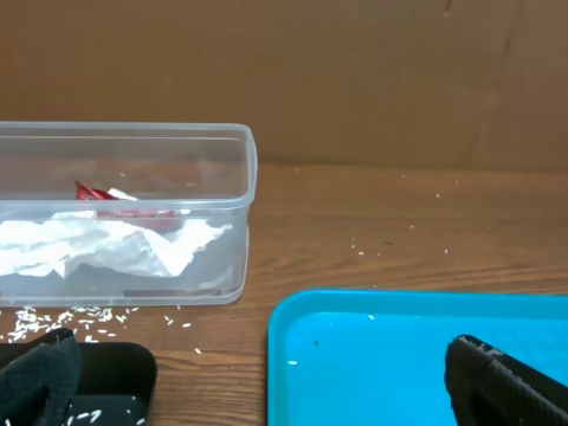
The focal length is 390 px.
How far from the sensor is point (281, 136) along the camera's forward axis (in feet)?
1.955

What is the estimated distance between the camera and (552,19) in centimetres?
52.7

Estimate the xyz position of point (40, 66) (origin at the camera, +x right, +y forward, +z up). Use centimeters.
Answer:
(-34.2, 52.1, 20.5)

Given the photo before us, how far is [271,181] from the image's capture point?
557 millimetres

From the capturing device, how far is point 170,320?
12.39 inches

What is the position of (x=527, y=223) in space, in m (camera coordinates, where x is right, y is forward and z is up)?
(0.307, 0.497, -0.013)

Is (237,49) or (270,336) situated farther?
(237,49)

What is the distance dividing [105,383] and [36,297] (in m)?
0.127

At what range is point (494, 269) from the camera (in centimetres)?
40.7

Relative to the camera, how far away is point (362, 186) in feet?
1.829

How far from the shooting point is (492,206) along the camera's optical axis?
53.0cm

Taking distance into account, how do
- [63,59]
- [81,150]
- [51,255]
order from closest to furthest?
[51,255]
[81,150]
[63,59]

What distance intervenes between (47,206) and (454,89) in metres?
0.545

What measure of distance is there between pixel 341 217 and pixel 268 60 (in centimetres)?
24.3

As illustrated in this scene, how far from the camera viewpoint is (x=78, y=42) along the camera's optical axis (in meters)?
0.507

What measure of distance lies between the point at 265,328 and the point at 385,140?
398 millimetres

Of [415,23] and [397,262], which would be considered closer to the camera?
[397,262]
